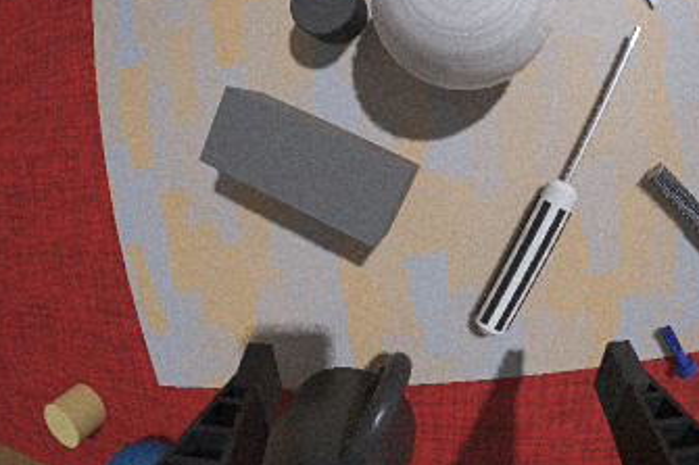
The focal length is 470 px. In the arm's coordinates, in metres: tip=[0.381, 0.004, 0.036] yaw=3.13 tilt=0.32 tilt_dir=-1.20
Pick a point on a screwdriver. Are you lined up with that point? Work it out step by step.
Screwdriver: pixel (539, 232)
Where the gripper would land: (451, 294)
Error right in the image ≈ 0.036 m
Error up in the image ≈ 0.033 m
Image right, in the arm's axes = (cos(yaw), sin(yaw)) = (cos(3.13), sin(3.13)) = (-1.000, 0.012)
Image up, in the arm's axes = (-sin(yaw), cos(yaw)) = (-0.012, -1.000)
Move = error right · image right + error up · image up = 0.036 · (-1.000, 0.012) + 0.033 · (-0.012, -1.000) = (-0.036, -0.033) m
Goal = tip + move = (0.381, 0.004) + (-0.036, -0.033) = (0.345, -0.029) m
Distance to move = √((-0.036)² + (-0.033)²) = 0.049 m
Lined up (within 0.02 m)? 0.049 ≥ 0.02, so no
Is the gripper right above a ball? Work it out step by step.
Ball: pixel (462, 1)
Where the gripper would land: (451, 294)
Error right in the image ≈ 0.003 m
Error up in the image ≈ 0.112 m
Image right, in the arm's axes = (cos(yaw), sin(yaw)) = (cos(3.13), sin(3.13)) = (-1.000, 0.012)
Image up, in the arm's axes = (-sin(yaw), cos(yaw)) = (-0.012, -1.000)
Move = error right · image right + error up · image up = 0.003 · (-1.000, 0.012) + 0.112 · (-0.012, -1.000) = (-0.004, -0.112) m
Goal = tip + move = (0.381, 0.004) + (-0.004, -0.112) = (0.377, -0.108) m
Distance to move = √((-0.004)² + (-0.112)²) = 0.112 m
Lined up (within 0.02 m)? 0.112 ≥ 0.02, so no
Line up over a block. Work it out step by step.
Block: pixel (309, 163)
Where the gripper would land: (451, 294)
Error right in the image ≈ -0.054 m
Error up in the image ≈ 0.060 m
Image right, in the arm's axes = (cos(yaw), sin(yaw)) = (cos(3.13), sin(3.13)) = (-1.000, 0.012)
Image up, in the arm's axes = (-sin(yaw), cos(yaw)) = (-0.012, -1.000)
Move = error right · image right + error up · image up = -0.054 · (-1.000, 0.012) + 0.060 · (-0.012, -1.000) = (0.053, -0.061) m
Goal = tip + move = (0.381, 0.004) + (0.053, -0.061) = (0.434, -0.057) m
Distance to move = √(0.053² + (-0.061)²) = 0.081 m
Lined up to begin with (within 0.02 m)? 0.081 ≥ 0.02, so no
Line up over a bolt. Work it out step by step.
Bolt: pixel (677, 351)
Where the gripper would land: (451, 294)
Error right in the image ≈ 0.111 m
Error up in the image ≈ -0.024 m
Image right, in the arm's axes = (cos(yaw), sin(yaw)) = (cos(3.13), sin(3.13)) = (-1.000, 0.012)
Image up, in the arm's axes = (-sin(yaw), cos(yaw)) = (-0.012, -1.000)
Move = error right · image right + error up · image up = 0.111 · (-1.000, 0.012) + (-0.024) · (-0.012, -1.000) = (-0.111, 0.025) m
Goal = tip + move = (0.381, 0.004) + (-0.111, 0.025) = (0.270, 0.029) m
Distance to move = √((-0.111)² + 0.025²) = 0.114 m
Lined up to begin with (within 0.02 m)? 0.114 ≥ 0.02, so no
